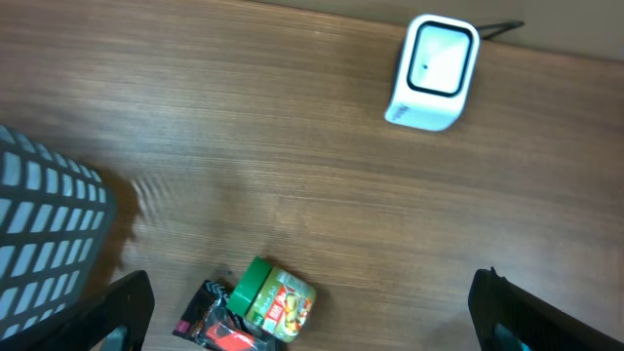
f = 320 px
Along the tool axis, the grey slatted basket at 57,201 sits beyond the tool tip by 16.5 cm.
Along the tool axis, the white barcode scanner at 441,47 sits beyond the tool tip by 34.5 cm.
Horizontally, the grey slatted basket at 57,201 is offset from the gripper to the left.
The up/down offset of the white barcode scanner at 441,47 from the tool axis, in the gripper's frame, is 4.5 cm up.
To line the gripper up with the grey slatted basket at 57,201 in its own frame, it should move 22.4 cm left and 6.8 cm down.
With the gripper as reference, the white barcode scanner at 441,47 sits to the right.
